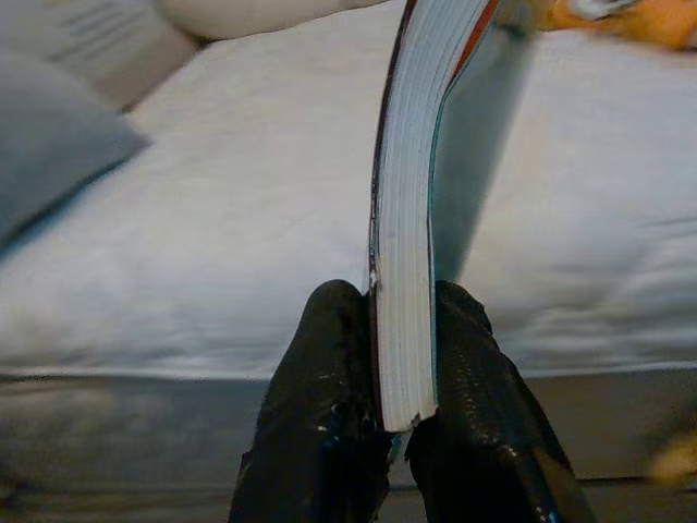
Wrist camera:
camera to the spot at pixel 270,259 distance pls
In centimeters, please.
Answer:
Its depth is about 39.7 centimeters.
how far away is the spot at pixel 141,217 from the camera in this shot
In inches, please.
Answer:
Roughly 19.0 inches from the viewpoint.
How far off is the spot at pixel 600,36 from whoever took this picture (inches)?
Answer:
24.5 inches, roughly.
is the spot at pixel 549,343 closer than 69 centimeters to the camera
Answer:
Yes
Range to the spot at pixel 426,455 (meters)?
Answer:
Somewhere near 0.062 meters.
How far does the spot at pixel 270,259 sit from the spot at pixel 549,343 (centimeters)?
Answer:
~24.3 centimeters
